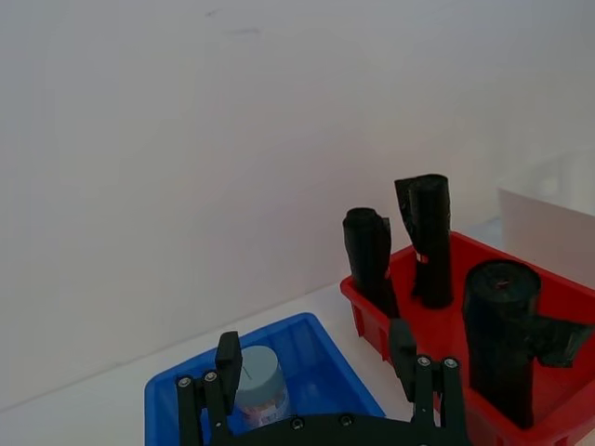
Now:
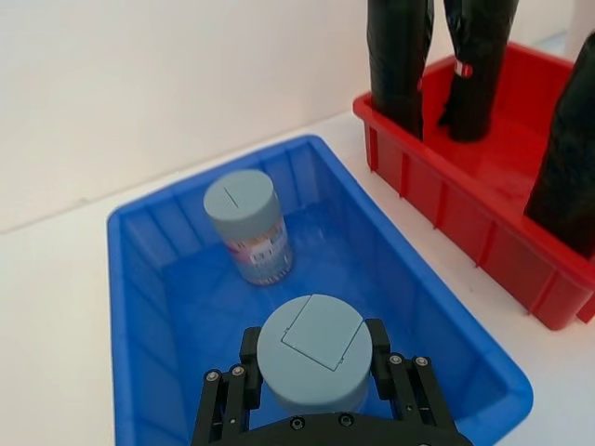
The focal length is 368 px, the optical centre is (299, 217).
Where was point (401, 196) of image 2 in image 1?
[383, 359]
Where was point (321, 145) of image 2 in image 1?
[314, 321]
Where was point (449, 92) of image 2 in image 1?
[415, 271]
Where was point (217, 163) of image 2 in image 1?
[231, 328]
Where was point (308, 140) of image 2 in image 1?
[305, 317]
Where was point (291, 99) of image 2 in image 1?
[293, 275]
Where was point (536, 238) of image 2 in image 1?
[476, 403]
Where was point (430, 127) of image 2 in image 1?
[405, 298]
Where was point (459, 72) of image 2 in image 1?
[419, 259]
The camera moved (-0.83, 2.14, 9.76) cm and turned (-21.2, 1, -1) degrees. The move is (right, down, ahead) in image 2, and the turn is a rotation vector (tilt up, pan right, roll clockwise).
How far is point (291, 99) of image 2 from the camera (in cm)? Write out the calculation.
Same point in image 1: (293, 275)
Lens distortion: small
Without the rotation = (293, 275) rotated by (21.2, -1, 1) degrees = (287, 137)
Disparity in y = 137 - 99 = 38 px
Pixels from centre = 137 - 217 = -80 px
Depth = (focal length * move down - pixels from centre * move ahead) / disparity = (368 * 2.14 - (-80) * 9.76) / 38 = (787.52 - (-780.8)) / 38 = 1568.32 / 38 = 41.3 cm
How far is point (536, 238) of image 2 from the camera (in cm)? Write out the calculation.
Same point in image 1: (476, 403)
Lens distortion: small
Without the rotation = (476, 403) rotated by (21.2, -1, 1) degrees = (448, 255)
Disparity in x = 448 - 536 = -88 px
Pixels from centre = 448 - 299 = 149 px
Depth = (focal length * move right - pixels from centre * move ahead) / disparity = (368 * (-0.83) - 149 * 9.76) / (-88) = (-305.44 - 1454.24) / (-88) = -1759.68 / (-88) = 20.0 cm
